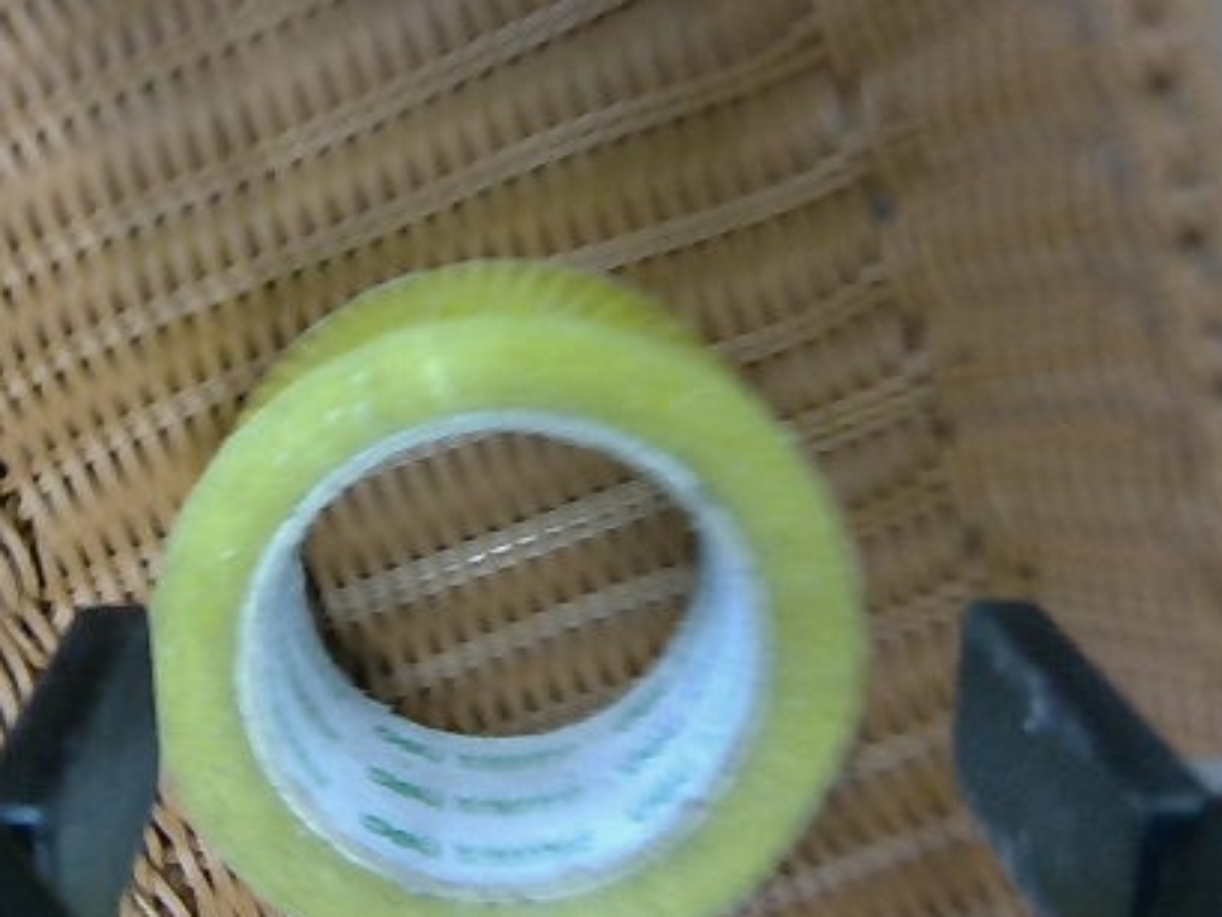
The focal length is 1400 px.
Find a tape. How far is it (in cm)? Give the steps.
Location: (446, 855)
Edges: (224, 444), (798, 826)
Size in the image = √((798 − 224)² + (826 − 444)²) = 689 px
True size ≈ 11.2 cm
Depth = focal length × true size ÷ size in the image = 1400 × 11.2 ÷ 689 = 22.8 cm
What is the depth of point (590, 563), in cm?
26.8
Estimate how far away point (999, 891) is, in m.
0.274
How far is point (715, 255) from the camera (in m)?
0.255
